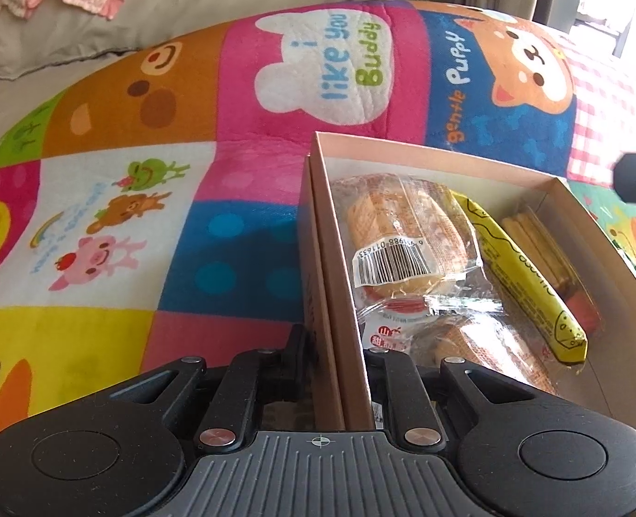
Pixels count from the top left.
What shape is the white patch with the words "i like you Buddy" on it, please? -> It is shaped like an animal's head with rounded ears.
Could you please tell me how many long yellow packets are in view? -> Just one
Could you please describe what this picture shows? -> A black gripper is at the side of an open pale pink box of packaged snacks, with a colourful cartoon-patterned quilt behind it.
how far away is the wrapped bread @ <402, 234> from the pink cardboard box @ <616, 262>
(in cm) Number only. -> 14.9
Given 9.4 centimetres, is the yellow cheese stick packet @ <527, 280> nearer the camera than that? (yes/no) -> no
